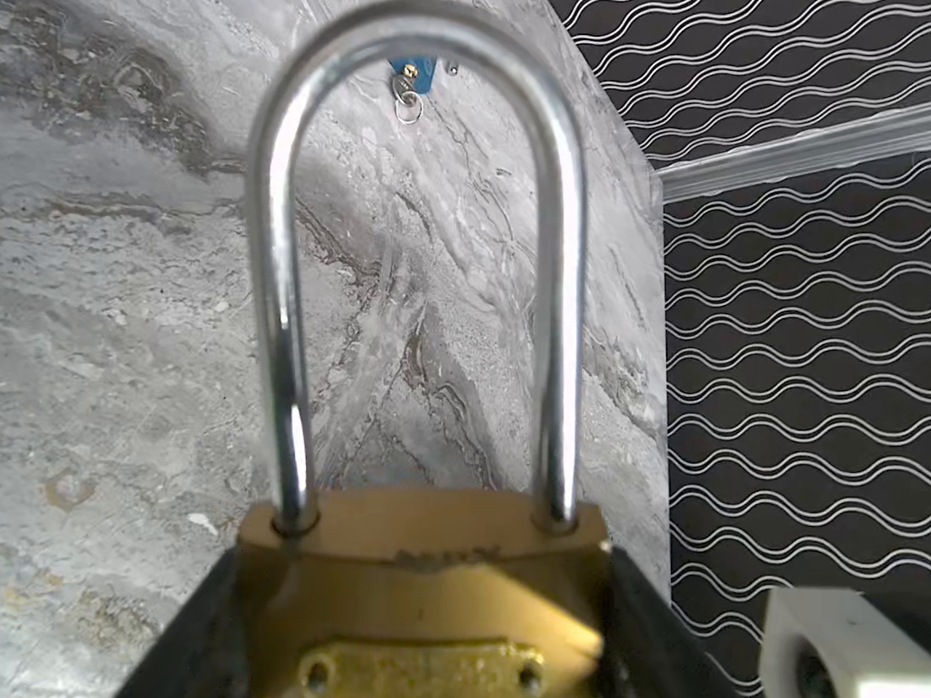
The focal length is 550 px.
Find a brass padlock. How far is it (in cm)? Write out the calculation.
Position in the image: (421, 602)
Edge pixels: (265, 395), (578, 395)
Size in pixels = 578 - 265 = 313 px
True size ~ 4.7 cm
Distance from the camera = focal length * true size / size in pixels = 550 * 4.7 / 313 = 8.3 cm
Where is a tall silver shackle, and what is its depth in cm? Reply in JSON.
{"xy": [399, 28], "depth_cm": 7.3}
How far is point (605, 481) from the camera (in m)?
0.506
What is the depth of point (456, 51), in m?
0.075
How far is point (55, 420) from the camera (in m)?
0.177
